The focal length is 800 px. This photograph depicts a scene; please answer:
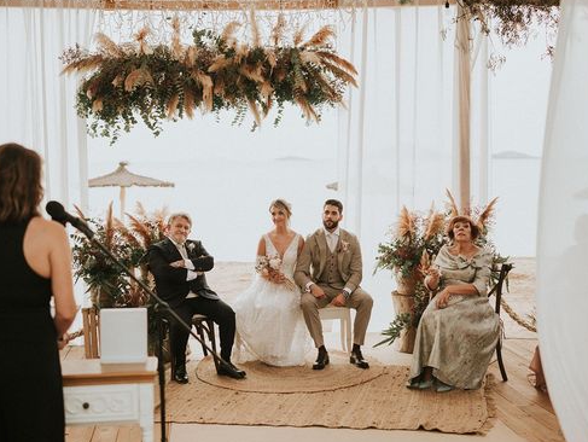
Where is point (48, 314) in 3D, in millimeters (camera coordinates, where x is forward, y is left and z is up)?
(2756, 845, -323)

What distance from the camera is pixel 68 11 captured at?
6877mm

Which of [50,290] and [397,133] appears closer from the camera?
[50,290]

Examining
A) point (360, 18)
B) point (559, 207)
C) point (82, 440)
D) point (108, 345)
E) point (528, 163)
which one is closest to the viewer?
point (559, 207)

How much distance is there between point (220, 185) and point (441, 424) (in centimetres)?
2319

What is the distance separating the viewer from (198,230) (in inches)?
836

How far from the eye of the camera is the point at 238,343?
6367 mm

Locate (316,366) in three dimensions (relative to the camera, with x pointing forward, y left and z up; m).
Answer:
(6.22, -0.18, -1.12)

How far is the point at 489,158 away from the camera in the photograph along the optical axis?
7.23 meters

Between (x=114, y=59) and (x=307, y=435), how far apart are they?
117 inches

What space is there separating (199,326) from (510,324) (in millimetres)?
4519

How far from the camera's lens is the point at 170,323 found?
6.02 metres

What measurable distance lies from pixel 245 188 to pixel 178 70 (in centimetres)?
2314

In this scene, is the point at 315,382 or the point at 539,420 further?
the point at 315,382

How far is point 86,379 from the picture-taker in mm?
3109

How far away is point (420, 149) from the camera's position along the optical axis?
7235mm

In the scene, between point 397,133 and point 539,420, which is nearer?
point 539,420

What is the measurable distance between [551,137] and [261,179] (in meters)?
29.7

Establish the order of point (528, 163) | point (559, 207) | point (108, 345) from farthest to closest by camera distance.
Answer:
point (528, 163), point (108, 345), point (559, 207)

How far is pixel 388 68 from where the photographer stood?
281 inches

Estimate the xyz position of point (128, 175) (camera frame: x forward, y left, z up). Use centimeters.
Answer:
(765, 159, 43)

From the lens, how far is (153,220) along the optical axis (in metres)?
6.39

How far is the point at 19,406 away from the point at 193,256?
139 inches
